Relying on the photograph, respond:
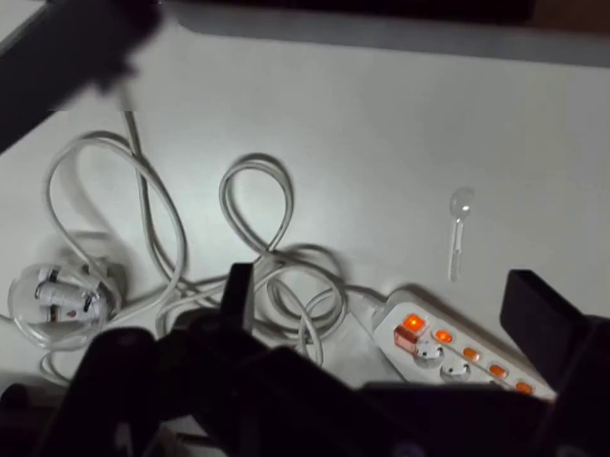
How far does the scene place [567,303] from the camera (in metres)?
0.133

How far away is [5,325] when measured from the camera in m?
0.642

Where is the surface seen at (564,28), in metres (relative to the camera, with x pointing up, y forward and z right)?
(0.211, 0.501, 0.274)

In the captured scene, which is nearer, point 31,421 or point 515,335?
point 515,335

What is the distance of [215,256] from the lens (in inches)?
23.52

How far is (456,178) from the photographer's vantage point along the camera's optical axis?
55.4 cm

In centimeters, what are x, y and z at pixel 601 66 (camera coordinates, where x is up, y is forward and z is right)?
(17.4, 51.0, 31.8)

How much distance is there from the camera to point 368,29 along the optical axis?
0.506 metres

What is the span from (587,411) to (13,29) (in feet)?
2.070

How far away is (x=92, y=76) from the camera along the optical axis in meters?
0.198

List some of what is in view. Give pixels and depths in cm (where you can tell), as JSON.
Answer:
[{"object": "clear plastic cup", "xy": [60, 305]}, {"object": "main switch", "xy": [413, 323], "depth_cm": 57.7}]

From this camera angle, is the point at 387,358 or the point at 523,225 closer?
the point at 523,225

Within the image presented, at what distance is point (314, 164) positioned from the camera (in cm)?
55.5

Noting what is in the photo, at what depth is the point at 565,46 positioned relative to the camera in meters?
0.505

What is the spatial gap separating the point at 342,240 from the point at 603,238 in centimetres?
31.2

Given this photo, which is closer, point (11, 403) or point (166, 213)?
point (166, 213)

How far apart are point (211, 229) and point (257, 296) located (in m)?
0.107

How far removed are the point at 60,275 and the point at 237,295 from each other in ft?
1.682
